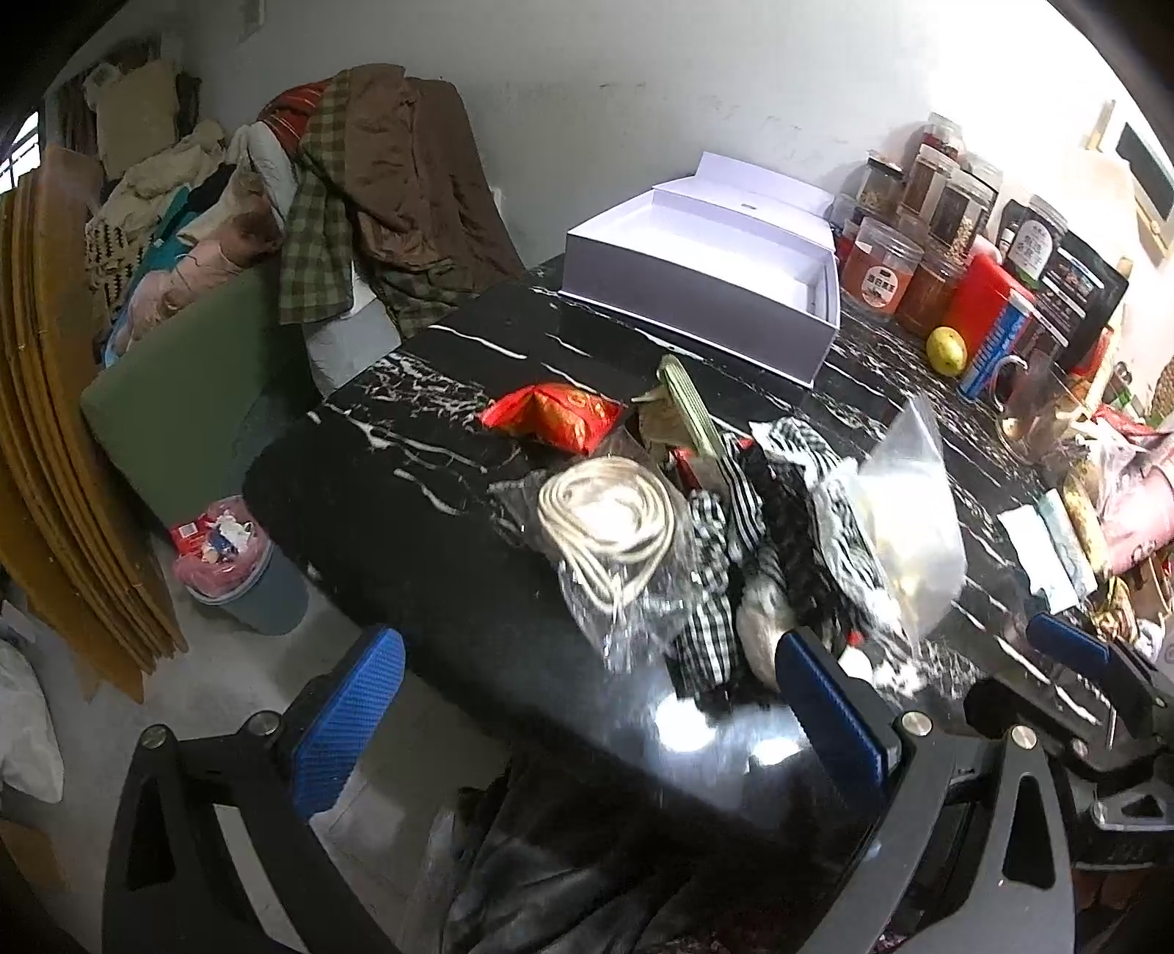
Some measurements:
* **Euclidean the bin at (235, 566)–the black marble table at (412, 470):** 70 centimeters.
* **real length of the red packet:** 6 centimeters.
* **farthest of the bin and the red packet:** The bin.
